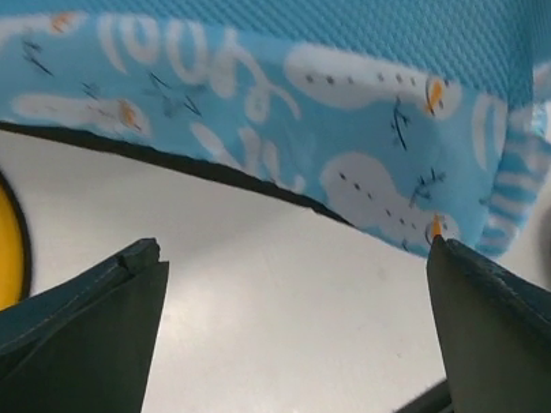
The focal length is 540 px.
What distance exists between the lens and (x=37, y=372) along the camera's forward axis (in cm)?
8.0

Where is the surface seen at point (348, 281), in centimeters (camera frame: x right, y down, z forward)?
(6.5, 6.6, 47.4)

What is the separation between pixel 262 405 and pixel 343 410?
0.248ft

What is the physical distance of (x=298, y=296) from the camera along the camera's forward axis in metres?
0.449

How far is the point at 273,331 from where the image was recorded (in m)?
0.432

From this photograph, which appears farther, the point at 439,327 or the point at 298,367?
the point at 298,367

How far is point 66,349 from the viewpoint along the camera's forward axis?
3.49 inches

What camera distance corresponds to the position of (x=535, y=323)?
8.5cm

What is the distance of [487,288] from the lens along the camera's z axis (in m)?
0.103

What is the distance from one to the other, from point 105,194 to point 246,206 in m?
0.111

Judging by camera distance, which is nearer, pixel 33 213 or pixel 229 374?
pixel 33 213

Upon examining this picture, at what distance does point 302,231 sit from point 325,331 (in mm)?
87

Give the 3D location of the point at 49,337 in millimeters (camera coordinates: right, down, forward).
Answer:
(-34, 20, 84)

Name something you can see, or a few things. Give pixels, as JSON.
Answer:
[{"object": "light blue fabric pet tent", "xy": [274, 4]}]

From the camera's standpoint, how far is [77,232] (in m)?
0.376

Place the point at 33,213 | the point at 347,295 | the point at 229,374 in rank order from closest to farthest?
1. the point at 33,213
2. the point at 229,374
3. the point at 347,295

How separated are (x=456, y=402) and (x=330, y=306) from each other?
1.115 feet

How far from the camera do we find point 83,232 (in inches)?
14.89
